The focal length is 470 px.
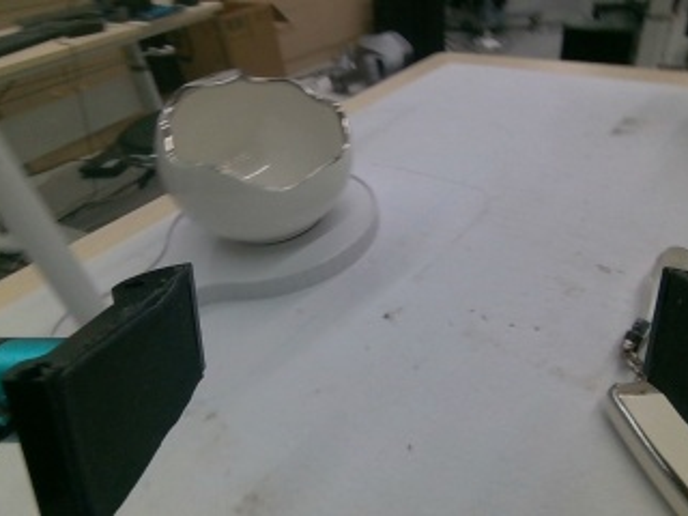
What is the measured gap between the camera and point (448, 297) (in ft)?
0.97

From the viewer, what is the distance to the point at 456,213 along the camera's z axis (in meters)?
0.37

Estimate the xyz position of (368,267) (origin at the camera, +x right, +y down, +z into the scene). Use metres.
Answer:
(0.018, 0.007, 0.332)

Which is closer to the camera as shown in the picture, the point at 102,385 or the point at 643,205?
the point at 102,385

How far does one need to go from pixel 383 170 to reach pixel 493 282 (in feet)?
0.61

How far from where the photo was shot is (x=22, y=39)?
4.068 feet

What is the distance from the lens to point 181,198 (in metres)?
0.31

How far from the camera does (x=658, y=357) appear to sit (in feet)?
0.27

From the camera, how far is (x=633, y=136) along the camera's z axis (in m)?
0.44

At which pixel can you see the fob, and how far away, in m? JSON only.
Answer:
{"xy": [674, 463], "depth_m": 0.184}

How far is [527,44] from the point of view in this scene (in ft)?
9.76

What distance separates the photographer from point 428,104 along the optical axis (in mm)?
578

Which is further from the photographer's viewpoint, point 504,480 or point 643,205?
point 643,205

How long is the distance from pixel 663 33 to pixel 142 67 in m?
2.06

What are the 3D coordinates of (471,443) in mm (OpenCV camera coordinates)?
(60, 87, 215)

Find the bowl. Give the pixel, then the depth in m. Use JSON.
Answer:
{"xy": [252, 155], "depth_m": 0.388}

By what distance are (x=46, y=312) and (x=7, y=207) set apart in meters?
0.12

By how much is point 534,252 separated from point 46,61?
1.30 meters

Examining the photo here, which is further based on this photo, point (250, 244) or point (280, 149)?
point (280, 149)
